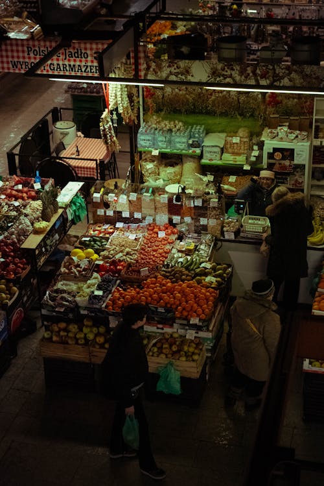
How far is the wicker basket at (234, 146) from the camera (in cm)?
991.4
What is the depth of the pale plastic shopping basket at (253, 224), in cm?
839.1
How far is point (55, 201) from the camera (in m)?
8.926
